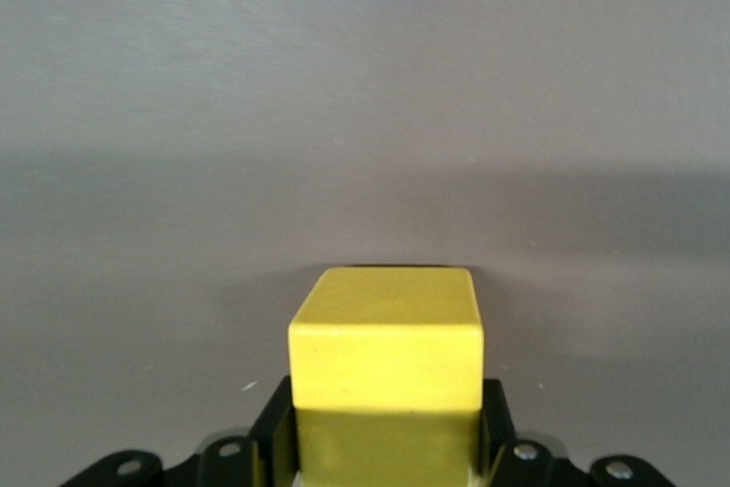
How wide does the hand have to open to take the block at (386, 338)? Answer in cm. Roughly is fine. Approximately 5 cm
